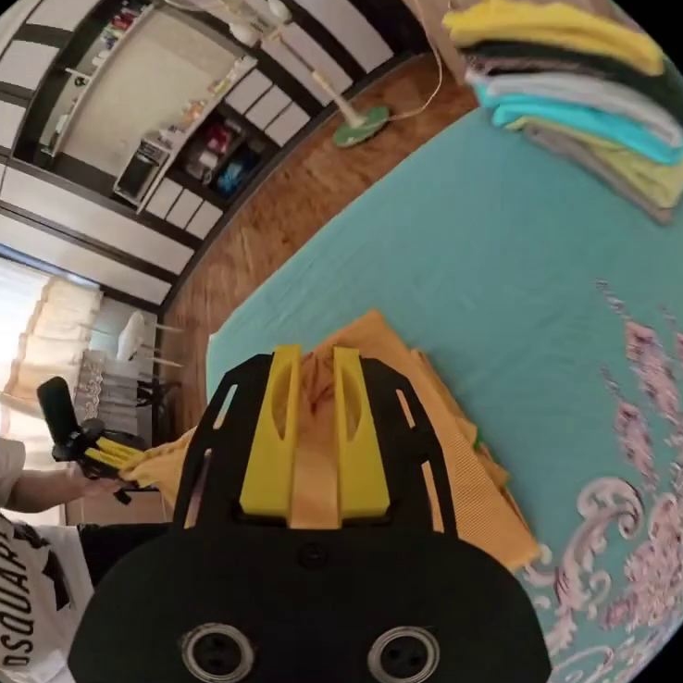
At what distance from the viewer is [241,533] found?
0.044m

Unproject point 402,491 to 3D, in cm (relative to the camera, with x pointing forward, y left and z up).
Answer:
(6.2, -1.7, -4.0)

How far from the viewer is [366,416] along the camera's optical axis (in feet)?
0.272

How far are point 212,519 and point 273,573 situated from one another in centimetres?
2.2

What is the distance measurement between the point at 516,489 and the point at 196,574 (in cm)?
26.8

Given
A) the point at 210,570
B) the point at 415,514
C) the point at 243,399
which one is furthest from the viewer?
the point at 243,399

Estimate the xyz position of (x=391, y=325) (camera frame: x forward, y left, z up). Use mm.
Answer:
(319, -62, 20)

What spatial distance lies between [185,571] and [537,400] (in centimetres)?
27.8

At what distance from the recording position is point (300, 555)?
0.042 meters

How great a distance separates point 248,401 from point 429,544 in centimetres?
6.9

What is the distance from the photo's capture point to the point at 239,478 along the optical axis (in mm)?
60

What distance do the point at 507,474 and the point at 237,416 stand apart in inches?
9.47

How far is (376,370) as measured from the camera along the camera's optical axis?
0.102 m

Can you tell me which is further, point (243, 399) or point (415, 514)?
point (243, 399)

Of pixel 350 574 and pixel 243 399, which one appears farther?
pixel 243 399

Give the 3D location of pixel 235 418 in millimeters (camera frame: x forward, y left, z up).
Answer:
(77, 34, -25)

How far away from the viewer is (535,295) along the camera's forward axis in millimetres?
230

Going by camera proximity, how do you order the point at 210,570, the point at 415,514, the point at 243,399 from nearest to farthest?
1. the point at 210,570
2. the point at 415,514
3. the point at 243,399

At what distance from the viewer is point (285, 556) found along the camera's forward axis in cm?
4.1

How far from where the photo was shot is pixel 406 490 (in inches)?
2.46

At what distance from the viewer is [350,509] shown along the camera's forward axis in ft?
0.190

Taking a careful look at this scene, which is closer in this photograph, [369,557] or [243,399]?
[369,557]

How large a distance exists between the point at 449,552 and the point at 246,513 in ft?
0.165
